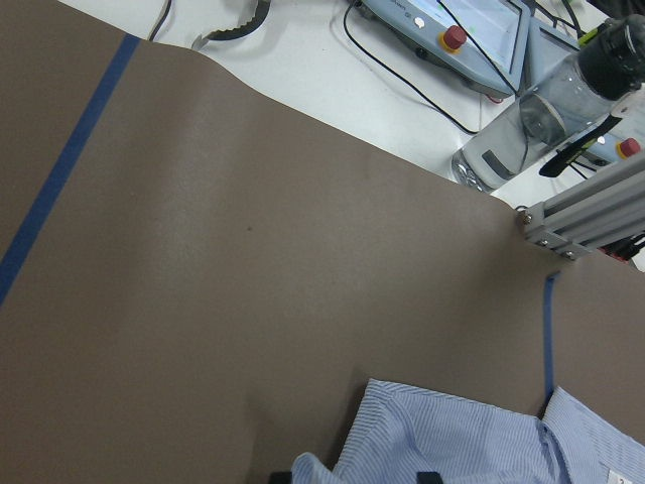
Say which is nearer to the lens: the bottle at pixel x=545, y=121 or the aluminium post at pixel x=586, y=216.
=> The aluminium post, I think.
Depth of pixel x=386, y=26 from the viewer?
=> The camera is 0.637m from pixel x=386, y=26.
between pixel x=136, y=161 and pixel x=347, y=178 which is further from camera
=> Looks like pixel x=347, y=178.
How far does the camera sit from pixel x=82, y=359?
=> Looks like 0.250m.
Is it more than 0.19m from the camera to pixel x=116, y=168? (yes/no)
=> Yes
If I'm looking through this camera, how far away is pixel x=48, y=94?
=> Depth: 0.296m.
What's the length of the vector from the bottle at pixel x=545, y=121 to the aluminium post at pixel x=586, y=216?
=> Roughly 0.136m.
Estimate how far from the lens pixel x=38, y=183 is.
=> Estimated at 0.274m.
